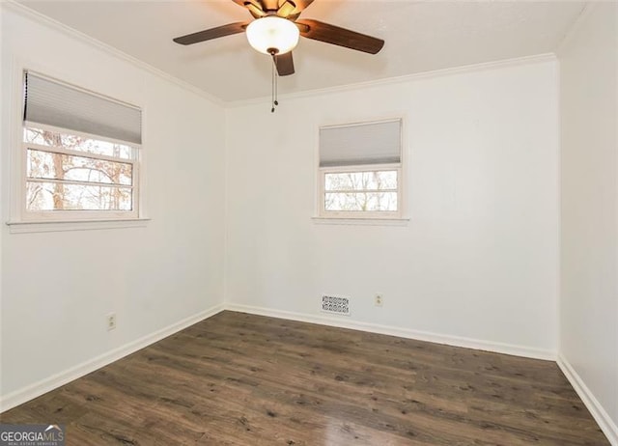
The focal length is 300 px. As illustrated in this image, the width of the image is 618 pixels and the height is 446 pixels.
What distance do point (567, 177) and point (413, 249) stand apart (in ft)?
4.43

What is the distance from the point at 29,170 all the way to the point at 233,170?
6.79 feet

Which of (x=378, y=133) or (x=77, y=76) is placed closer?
(x=77, y=76)

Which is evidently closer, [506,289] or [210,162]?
[506,289]

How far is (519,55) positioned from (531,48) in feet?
0.37

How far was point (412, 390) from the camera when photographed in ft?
7.20

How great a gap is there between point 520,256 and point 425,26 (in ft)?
6.85

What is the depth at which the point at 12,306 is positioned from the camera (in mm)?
1970

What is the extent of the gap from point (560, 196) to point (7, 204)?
162 inches

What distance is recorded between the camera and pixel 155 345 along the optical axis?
2.91 m

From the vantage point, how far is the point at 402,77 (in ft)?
9.98

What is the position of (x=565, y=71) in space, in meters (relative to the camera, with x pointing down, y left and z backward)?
(-1.22, -2.07, -2.45)

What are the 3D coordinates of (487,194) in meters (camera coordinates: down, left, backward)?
(-0.26, -1.65, -2.80)

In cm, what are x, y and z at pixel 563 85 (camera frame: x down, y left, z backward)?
(-113, -210, -250)

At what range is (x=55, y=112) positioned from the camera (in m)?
2.20

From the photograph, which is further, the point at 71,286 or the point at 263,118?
the point at 263,118

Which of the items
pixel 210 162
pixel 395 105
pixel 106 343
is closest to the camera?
pixel 106 343

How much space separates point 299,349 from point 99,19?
3.05m

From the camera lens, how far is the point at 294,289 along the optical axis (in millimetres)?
3582

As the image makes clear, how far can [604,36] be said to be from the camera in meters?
1.87

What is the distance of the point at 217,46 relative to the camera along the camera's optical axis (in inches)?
99.3

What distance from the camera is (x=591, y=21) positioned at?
200 centimetres

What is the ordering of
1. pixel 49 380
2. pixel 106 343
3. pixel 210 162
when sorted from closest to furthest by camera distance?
pixel 49 380 < pixel 106 343 < pixel 210 162
